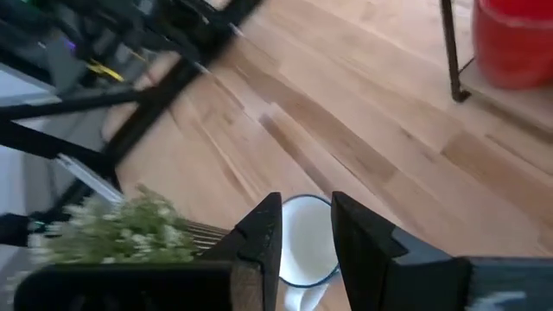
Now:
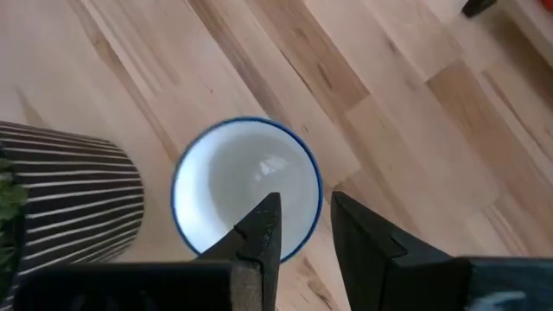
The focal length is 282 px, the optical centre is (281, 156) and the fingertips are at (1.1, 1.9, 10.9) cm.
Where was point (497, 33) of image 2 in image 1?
[487, 106]
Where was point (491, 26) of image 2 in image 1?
[480, 103]
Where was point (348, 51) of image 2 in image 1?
[378, 145]
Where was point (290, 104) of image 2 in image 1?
[343, 187]
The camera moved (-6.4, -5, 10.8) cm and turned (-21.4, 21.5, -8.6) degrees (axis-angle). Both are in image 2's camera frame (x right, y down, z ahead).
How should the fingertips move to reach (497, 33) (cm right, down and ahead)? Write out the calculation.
In image 1: (487, 106)
Lens distortion: small
Without the rotation = (487, 106) rotated by (21.4, -21.5, 8.6) degrees = (380, 28)
Parallax in x = 380 − 497 = -117 px
Pixels from centre = 380 − 281 = 99 px
Depth = (focal length × move right − pixels from centre × move ahead) / parallax = (282 × (-6.4) − 99 × 10.8) / (-117) = (-1804.8 − 1069.2) / (-117) = -2874 / (-117) = 24.6 cm
Right of the camera ≈ 19.1 cm
Down from the camera ≈ -10.9 cm
Offset = (right, down, depth) − fingertips = (19.1, -10.9, 24.6) − (1.1, 1.9, 10.9) = (18.0, -12.8, 13.7) cm
Is that point where the fingertips would close? no
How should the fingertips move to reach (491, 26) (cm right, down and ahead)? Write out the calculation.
In image 1: (480, 103)
Lens distortion: small
Without the rotation = (480, 103) rotated by (21.4, -21.5, 8.6) degrees = (376, 24)
Parallax in x = 376 − 491 = -115 px
Pixels from centre = 376 − 281 = 95 px
Depth = (focal length × move right − pixels from centre × move ahead) / parallax = (282 × (-6.4) − 95 × 10.8) / (-115) = (-1804.8 − 1026) / (-115) = -2830.8 / (-115) = 24.6 cm
Right of the camera ≈ 18.6 cm
Down from the camera ≈ -11.5 cm
Offset = (right, down, depth) − fingertips = (18.6, -11.5, 24.6) − (1.1, 1.9, 10.9) = (17.5, -13.4, 13.7) cm
Is that point where the fingertips would close? no
